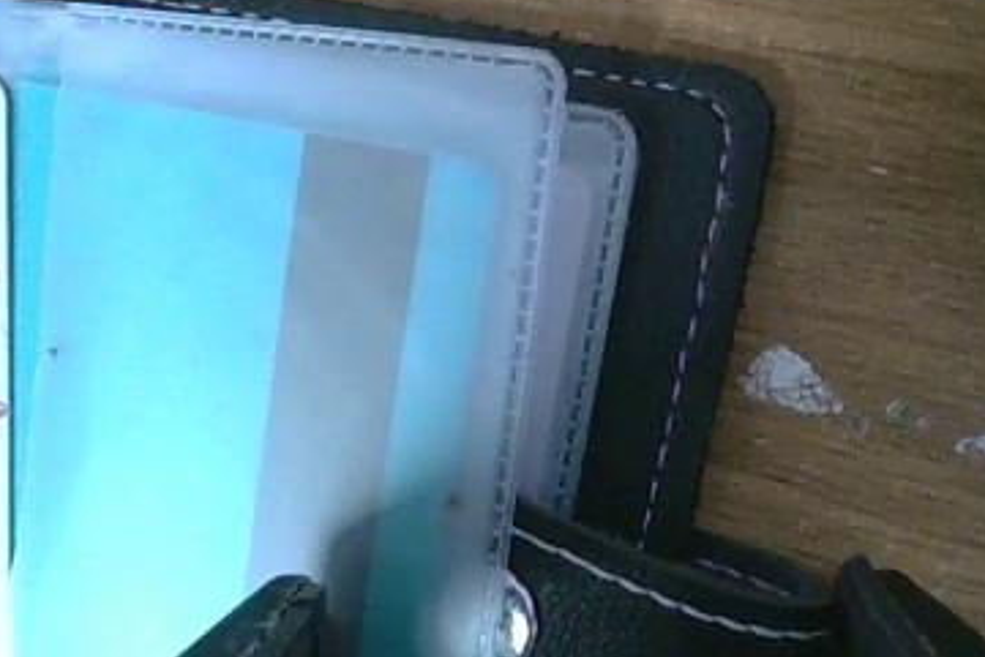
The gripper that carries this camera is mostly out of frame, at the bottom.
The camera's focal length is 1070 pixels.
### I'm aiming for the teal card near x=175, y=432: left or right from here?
left

